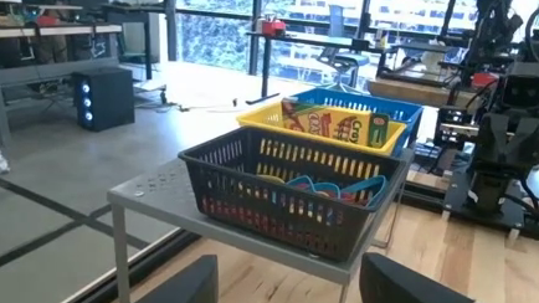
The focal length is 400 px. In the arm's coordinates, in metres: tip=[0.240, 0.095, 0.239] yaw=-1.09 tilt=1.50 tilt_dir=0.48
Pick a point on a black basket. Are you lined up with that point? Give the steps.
Black basket: pixel (312, 221)
Where the gripper would land, going straight down: below the image
Error right in the image ≈ 0.030 m
Error up in the image ≈ 0.155 m
Image right, in the arm's axes = (cos(yaw), sin(yaw)) = (cos(-1.09), sin(-1.09)) = (0.462, -0.887)
Image up, in the arm's axes = (-sin(yaw), cos(yaw)) = (0.887, 0.462)
Move = error right × image right + error up × image up = 0.030 × (0.462, -0.887) + 0.155 × (0.887, 0.462) = (0.151, 0.045) m
New position = tip + move = (0.240, 0.095) + (0.151, 0.045) = (0.391, 0.140) m
Length of the move = √(0.151² + 0.045²) = 0.158 m
Lined up (within 0.02 m)? 0.158 ≥ 0.02, so no
